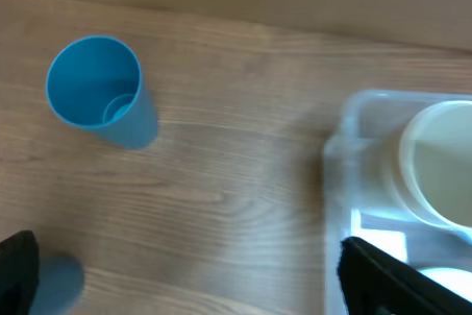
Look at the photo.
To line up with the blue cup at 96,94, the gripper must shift left.
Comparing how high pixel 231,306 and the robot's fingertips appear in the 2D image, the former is lower.
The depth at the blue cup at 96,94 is 15.9in.
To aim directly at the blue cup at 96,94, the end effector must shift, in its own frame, down.
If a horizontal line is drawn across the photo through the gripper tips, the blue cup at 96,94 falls above it.
